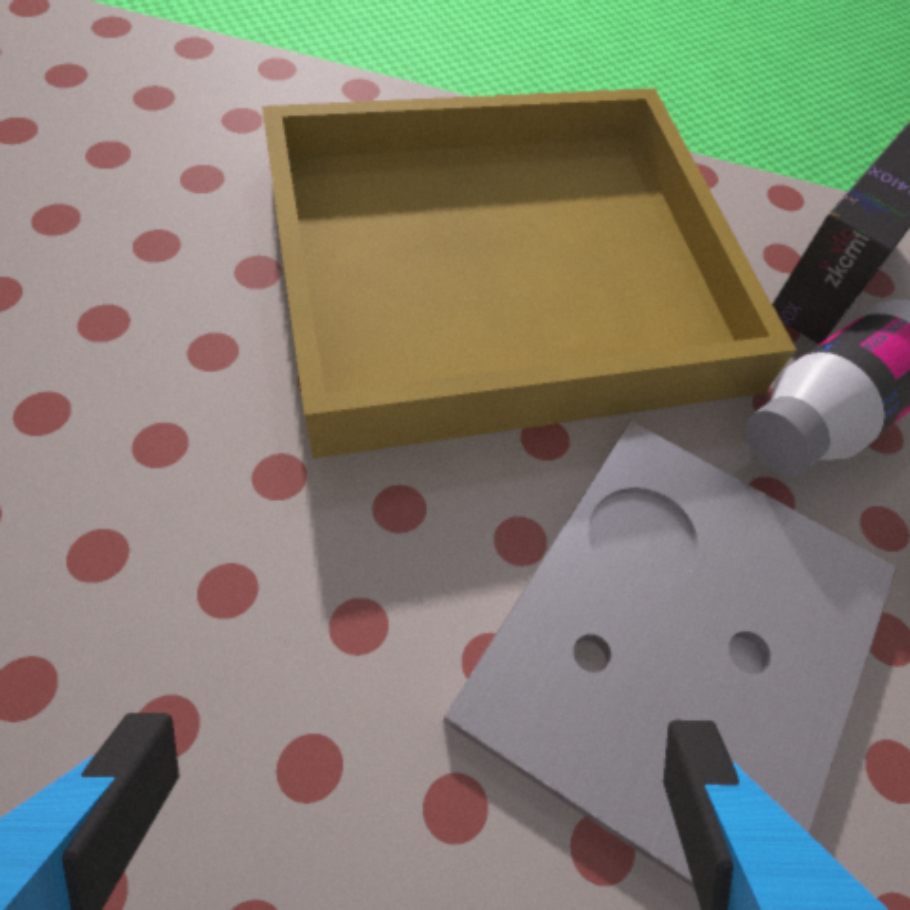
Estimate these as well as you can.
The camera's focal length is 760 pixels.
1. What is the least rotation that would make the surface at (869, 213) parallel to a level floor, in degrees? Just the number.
0
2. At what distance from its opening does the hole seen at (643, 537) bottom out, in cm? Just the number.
0.4
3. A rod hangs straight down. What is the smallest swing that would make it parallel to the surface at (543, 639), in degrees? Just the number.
90
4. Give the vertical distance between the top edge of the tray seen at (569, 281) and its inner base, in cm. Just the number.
2.3
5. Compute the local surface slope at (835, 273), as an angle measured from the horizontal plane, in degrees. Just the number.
90
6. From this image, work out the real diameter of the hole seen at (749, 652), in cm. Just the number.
1.6
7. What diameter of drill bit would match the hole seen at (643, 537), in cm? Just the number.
4.3
